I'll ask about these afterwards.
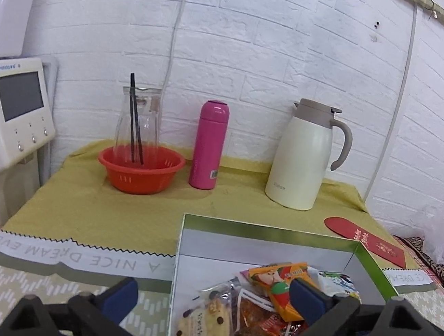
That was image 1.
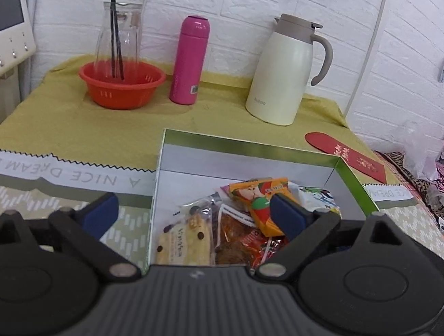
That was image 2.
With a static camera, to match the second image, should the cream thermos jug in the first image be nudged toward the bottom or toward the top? Toward the top.
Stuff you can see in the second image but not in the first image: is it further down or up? Down.
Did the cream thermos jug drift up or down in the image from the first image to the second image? Up.
